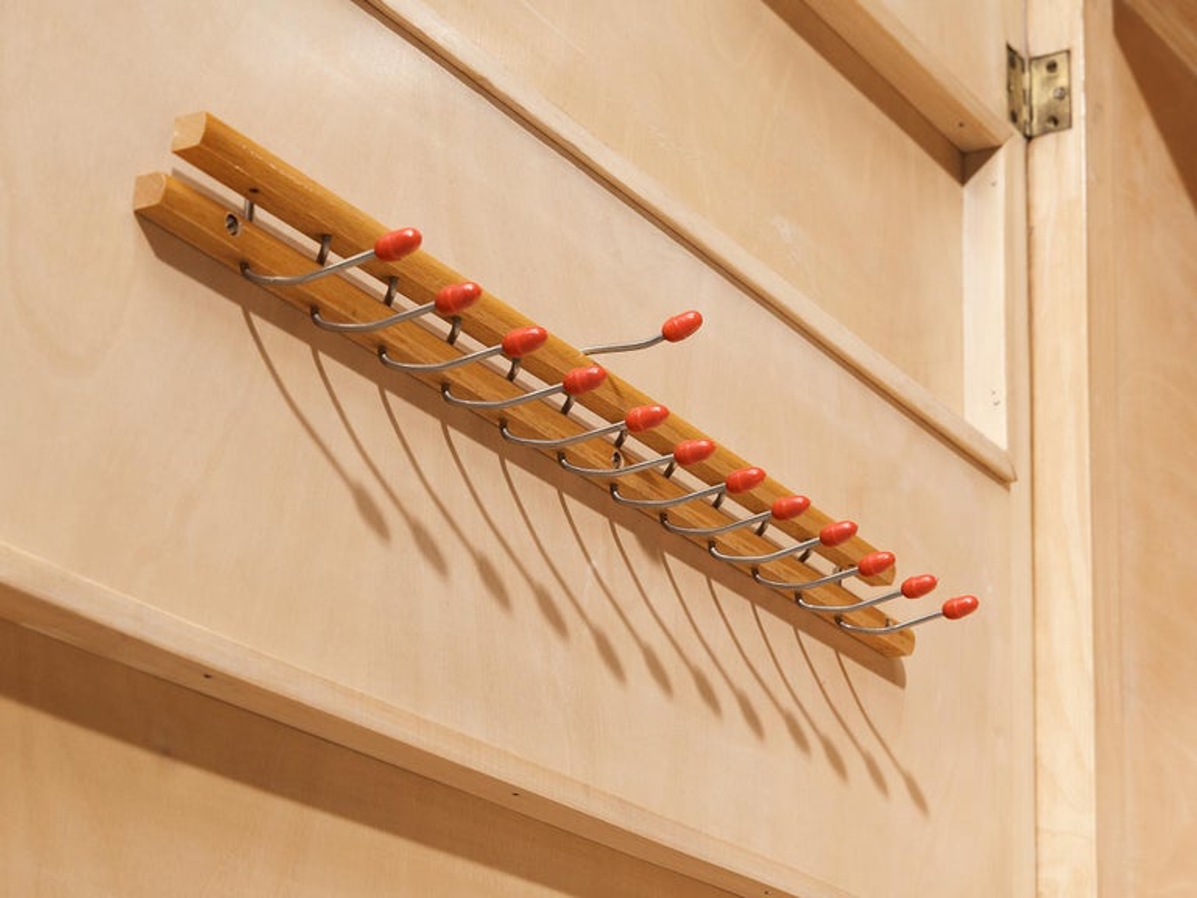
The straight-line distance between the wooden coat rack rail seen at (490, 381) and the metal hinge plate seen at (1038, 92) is 0.7 m.
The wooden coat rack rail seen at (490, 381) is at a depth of 1.2 m.
